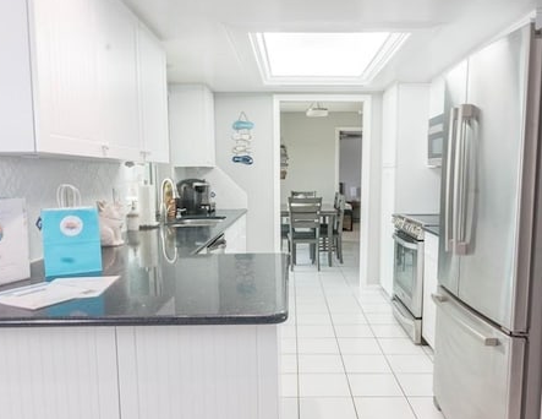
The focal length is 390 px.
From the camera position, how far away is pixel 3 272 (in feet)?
4.47

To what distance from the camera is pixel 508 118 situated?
148 cm

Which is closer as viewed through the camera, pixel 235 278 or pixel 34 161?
pixel 235 278

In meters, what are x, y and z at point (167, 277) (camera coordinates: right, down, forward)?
(-0.41, 0.27, 1.52)

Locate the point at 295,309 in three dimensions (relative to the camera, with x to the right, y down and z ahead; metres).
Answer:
(0.22, 0.94, 3.69)

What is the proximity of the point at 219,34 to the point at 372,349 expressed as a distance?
2.37m

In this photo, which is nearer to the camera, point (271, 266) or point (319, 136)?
point (271, 266)

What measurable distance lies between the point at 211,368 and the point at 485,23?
240cm

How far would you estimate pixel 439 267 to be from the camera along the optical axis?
6.76 feet

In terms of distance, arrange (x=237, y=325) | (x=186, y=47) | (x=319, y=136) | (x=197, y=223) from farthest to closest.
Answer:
1. (x=319, y=136)
2. (x=197, y=223)
3. (x=186, y=47)
4. (x=237, y=325)

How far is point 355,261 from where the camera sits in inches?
225

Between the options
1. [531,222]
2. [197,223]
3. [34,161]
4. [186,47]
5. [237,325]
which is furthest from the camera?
[197,223]

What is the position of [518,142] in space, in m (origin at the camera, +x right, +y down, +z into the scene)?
(0.87, -0.24, 1.44)

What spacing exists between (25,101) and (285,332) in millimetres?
2456

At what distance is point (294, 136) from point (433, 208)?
168 inches

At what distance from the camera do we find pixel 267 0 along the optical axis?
1.98 metres

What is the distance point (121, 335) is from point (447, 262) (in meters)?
1.54

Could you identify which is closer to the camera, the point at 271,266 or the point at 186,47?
the point at 271,266

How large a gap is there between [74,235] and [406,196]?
3.14 m

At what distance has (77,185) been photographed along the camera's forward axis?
2156 millimetres

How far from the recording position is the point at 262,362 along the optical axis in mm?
1205

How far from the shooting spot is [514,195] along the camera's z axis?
145cm

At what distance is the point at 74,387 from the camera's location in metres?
1.20
